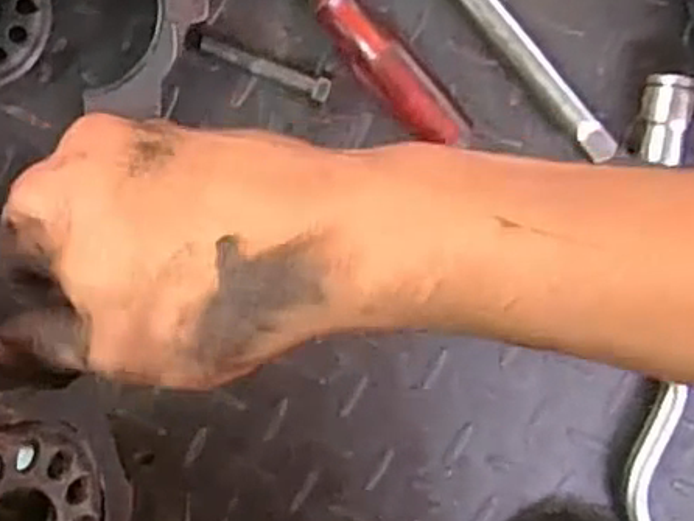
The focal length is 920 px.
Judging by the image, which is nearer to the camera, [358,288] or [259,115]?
[358,288]

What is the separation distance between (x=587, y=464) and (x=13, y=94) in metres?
0.32

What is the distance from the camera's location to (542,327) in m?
0.19

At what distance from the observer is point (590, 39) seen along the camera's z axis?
1.401ft

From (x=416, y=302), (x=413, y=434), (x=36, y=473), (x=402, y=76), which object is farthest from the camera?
(x=413, y=434)

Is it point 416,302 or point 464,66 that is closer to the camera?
point 416,302

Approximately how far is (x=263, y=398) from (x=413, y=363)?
72 millimetres

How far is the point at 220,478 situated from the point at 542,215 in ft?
0.96

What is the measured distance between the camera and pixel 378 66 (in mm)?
397

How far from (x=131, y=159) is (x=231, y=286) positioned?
0.05 metres

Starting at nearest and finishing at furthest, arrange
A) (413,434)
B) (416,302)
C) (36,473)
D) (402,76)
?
(416,302) → (36,473) → (402,76) → (413,434)

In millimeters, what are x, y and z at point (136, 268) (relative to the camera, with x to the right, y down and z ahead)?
(-53, 2, 224)

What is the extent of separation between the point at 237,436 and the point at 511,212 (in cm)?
27.7

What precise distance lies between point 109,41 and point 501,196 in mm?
266

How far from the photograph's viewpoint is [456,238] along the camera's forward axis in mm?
194

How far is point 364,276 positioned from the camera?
19.7cm

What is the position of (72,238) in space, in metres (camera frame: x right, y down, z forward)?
(-0.072, -0.006, 0.233)

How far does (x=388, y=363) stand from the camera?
44.1cm

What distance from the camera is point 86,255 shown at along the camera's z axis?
23.1cm

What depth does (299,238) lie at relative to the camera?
206mm

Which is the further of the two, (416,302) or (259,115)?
(259,115)

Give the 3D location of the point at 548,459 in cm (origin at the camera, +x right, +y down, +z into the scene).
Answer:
(9.5, 9.5, 46.4)

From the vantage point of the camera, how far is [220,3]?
15.87 inches
